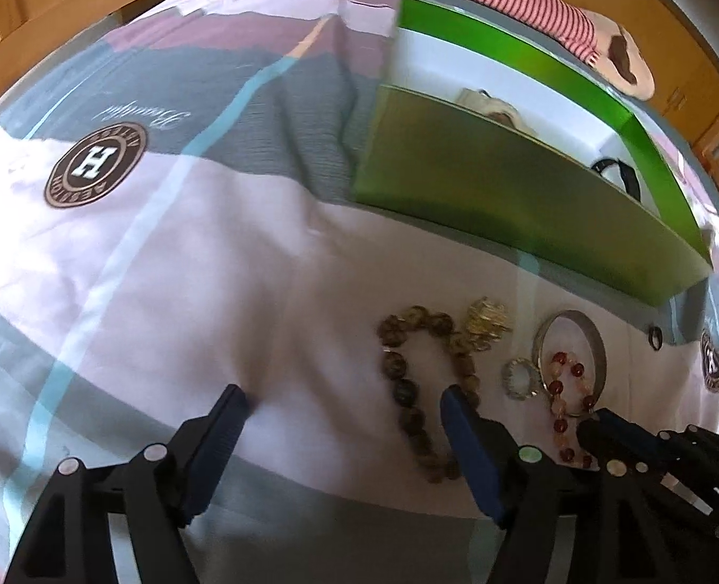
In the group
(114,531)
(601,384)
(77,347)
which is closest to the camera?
(114,531)

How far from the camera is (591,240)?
152mm

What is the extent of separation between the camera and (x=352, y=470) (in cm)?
11.3

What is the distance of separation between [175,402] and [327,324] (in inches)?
2.82

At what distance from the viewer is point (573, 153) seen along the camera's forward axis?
0.850ft

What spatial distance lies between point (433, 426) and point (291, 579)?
0.088 m

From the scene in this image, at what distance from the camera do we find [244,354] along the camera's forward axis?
0.123m

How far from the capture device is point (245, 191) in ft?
0.512

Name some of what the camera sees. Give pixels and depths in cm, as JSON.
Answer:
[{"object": "round brown emblem", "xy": [96, 159], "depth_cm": 15.0}, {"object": "illegible script word", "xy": [140, 113], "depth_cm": 17.3}, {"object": "bedsheet", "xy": [235, 242], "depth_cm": 14.3}]

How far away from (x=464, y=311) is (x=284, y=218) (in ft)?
0.321

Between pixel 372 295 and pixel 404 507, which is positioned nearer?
pixel 404 507

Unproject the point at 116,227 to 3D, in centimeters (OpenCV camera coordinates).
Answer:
(-12.7, -3.5, 13.4)

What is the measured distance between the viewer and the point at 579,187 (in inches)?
4.88

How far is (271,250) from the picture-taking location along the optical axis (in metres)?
0.145

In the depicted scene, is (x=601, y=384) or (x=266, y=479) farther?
(x=601, y=384)

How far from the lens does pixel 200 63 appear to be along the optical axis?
21.1cm

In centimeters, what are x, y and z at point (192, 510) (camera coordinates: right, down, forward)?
(-4.0, 5.3, 5.8)
